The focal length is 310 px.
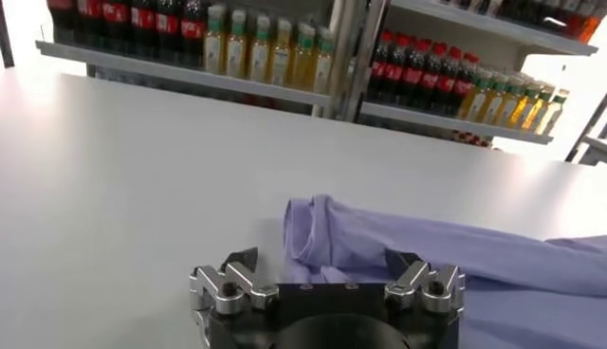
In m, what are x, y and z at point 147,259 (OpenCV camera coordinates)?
(-0.107, 0.055, 0.214)

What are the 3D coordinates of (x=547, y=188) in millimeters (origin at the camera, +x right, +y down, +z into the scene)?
(414, 15, 525)

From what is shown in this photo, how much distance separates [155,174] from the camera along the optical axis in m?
0.31

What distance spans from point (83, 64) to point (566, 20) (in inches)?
71.95

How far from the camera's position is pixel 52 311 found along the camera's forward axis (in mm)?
169

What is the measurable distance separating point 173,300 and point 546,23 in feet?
4.92

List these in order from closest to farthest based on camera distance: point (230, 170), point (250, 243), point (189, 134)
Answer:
point (250, 243)
point (230, 170)
point (189, 134)

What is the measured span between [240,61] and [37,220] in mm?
888

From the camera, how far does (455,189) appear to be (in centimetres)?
43.3

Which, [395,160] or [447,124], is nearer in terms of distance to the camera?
[395,160]

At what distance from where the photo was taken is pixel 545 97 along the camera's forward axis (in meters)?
1.23

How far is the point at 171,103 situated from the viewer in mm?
477

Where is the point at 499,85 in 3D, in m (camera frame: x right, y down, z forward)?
(0.742, -0.355, 1.177)

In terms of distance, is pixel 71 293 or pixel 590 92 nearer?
pixel 71 293

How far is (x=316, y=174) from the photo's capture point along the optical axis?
0.38 m

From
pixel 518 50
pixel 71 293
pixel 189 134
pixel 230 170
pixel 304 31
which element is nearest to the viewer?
pixel 71 293

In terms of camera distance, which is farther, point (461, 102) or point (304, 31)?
point (461, 102)

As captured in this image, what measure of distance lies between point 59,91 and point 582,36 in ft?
5.35

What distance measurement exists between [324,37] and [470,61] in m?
0.57

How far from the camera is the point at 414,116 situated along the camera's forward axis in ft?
3.79

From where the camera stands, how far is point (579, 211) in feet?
1.52

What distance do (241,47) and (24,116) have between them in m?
0.74

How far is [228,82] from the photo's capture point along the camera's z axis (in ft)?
3.32
